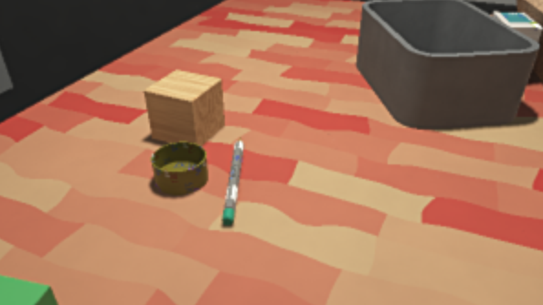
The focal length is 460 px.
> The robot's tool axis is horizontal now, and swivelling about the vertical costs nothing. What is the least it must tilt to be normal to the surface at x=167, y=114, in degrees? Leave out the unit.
0
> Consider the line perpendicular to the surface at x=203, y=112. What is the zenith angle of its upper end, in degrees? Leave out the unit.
90
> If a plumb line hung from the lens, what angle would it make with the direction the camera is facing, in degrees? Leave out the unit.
57
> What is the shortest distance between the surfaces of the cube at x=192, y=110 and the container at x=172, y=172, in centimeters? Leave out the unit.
2.2
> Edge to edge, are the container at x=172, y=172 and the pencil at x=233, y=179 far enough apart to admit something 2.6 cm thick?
No.
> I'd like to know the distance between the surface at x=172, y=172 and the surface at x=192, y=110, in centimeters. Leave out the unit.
6.8
